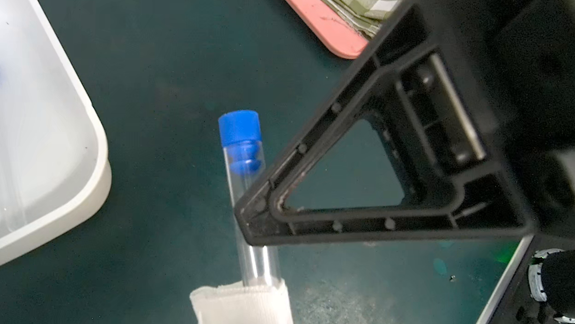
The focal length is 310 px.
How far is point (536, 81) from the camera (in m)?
0.070
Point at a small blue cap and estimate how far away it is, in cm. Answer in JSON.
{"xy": [237, 123], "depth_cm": 11.1}
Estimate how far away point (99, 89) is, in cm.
30.1
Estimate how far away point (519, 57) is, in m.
0.072
